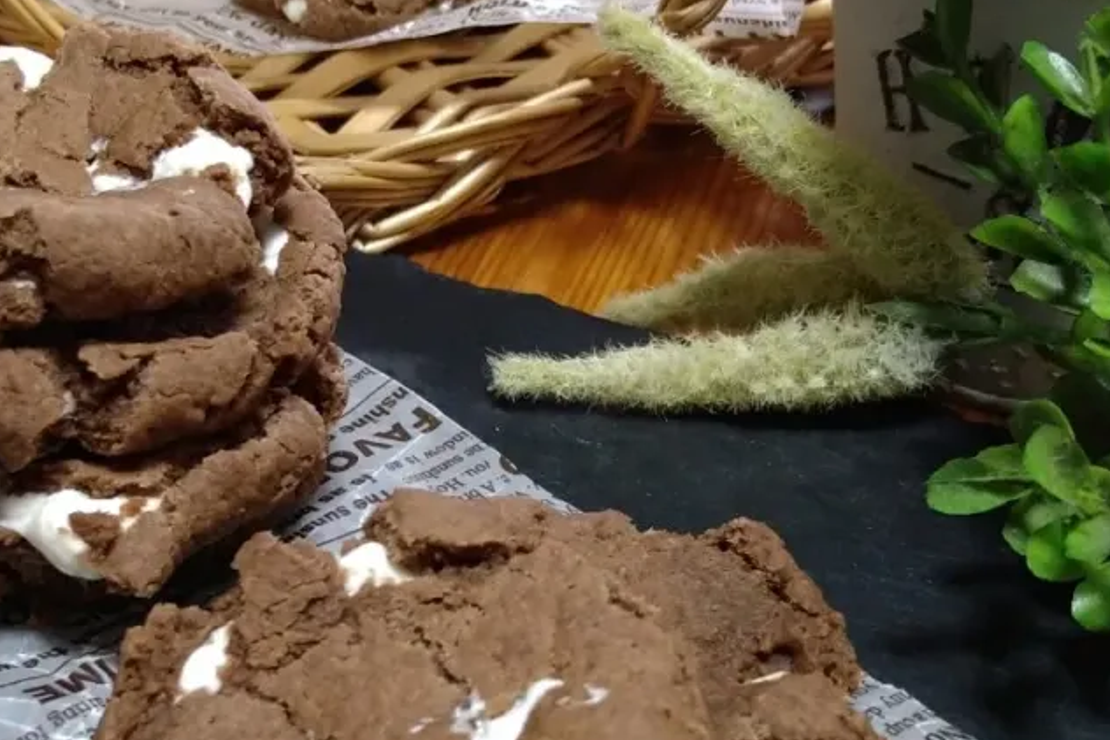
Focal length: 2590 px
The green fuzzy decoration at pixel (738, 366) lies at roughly 0.426 meters from the camera.
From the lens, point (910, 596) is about 0.395 meters away.
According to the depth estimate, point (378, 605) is 0.367 meters from the camera.
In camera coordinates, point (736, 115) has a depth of 0.442 meters.
